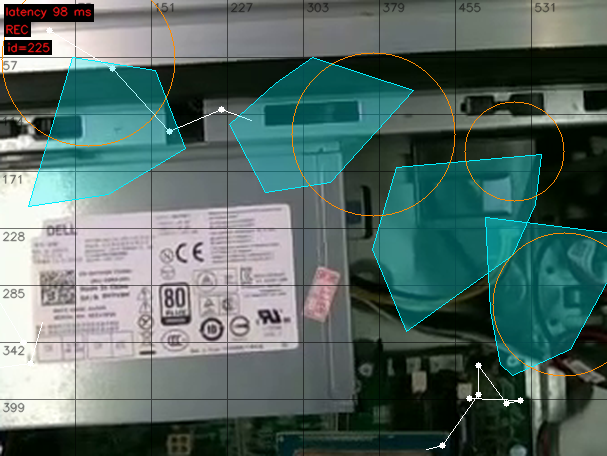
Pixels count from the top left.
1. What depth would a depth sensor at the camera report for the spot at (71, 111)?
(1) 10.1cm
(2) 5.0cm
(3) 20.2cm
(3)
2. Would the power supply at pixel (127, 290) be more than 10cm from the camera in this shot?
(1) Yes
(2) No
(1)
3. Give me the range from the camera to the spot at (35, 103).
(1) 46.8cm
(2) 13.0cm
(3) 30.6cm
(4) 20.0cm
(4)
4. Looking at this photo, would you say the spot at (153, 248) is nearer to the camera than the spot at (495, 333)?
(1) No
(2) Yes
(2)
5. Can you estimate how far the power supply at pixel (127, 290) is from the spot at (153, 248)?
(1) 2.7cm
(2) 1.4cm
(2)
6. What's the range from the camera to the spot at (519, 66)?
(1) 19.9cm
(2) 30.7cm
(1)
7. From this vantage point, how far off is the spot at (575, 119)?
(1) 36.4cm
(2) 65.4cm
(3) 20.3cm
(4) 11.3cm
(3)
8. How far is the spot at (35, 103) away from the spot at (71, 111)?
1.0cm
